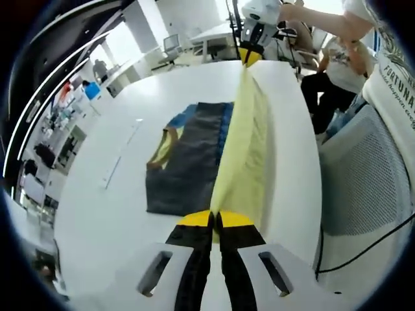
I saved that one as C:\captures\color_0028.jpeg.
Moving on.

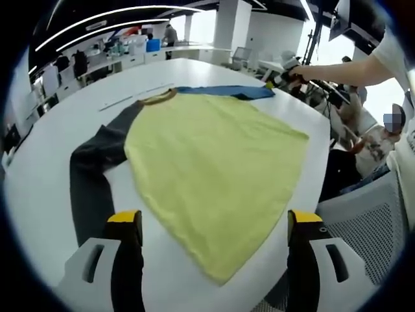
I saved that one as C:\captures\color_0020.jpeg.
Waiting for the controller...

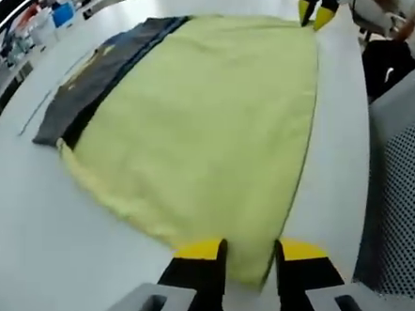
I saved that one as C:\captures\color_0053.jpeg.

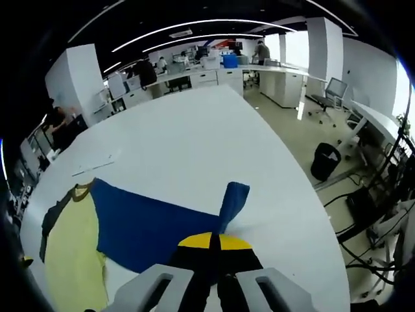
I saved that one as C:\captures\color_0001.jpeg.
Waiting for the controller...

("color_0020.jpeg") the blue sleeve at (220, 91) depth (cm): 44
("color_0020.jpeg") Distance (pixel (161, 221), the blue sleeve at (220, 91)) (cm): 42
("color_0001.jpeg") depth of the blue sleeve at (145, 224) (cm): 19
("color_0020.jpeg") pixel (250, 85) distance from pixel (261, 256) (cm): 61
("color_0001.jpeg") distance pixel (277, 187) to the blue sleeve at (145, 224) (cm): 23
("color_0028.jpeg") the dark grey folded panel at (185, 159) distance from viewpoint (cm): 32
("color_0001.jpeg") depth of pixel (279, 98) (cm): 220
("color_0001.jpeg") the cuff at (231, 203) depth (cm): 13
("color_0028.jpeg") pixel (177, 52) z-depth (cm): 244
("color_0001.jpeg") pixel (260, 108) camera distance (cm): 225
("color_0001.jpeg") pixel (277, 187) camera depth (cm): 21
